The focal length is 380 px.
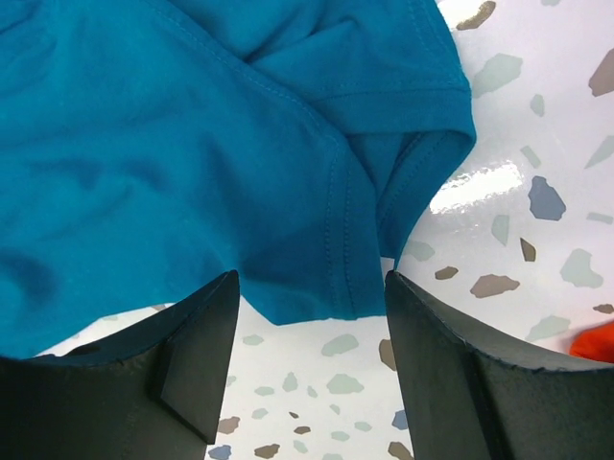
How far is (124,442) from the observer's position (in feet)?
0.212

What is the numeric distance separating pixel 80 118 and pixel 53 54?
25 mm

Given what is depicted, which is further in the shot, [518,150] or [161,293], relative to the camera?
[161,293]

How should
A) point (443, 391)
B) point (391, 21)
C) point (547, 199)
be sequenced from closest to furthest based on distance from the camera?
1. point (443, 391)
2. point (391, 21)
3. point (547, 199)

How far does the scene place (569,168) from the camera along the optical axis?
0.151 m

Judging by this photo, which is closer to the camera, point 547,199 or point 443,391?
point 443,391

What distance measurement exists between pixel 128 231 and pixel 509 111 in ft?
0.552

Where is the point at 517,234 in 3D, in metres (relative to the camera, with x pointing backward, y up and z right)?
(-0.163, 0.001, 0.088)

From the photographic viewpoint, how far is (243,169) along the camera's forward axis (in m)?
0.152

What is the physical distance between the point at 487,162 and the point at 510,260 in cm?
4.7

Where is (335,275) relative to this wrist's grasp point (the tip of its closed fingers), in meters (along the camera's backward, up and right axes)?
(-0.014, 0.001, 0.010)

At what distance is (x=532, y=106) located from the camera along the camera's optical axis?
144mm

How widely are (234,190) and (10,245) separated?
11.0cm

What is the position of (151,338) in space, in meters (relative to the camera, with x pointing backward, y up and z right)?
(-0.081, -0.022, -0.036)

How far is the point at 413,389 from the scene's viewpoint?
10.9cm

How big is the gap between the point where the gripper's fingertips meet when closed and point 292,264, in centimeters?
1.8

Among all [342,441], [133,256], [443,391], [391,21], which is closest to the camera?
[443,391]

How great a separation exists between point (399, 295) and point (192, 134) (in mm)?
100

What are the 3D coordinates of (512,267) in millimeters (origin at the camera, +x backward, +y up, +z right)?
(-169, -14, 89)

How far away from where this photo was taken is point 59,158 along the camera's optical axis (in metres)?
0.155

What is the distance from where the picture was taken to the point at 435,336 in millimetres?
88

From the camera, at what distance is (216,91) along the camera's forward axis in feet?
0.468

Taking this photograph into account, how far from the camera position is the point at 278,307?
173mm

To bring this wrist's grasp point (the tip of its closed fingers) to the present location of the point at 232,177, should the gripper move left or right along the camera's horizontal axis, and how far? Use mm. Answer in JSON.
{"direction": "left", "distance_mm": 32}

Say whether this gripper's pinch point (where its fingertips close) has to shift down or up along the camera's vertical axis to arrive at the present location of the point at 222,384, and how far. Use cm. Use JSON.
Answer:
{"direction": "down", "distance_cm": 3.1}
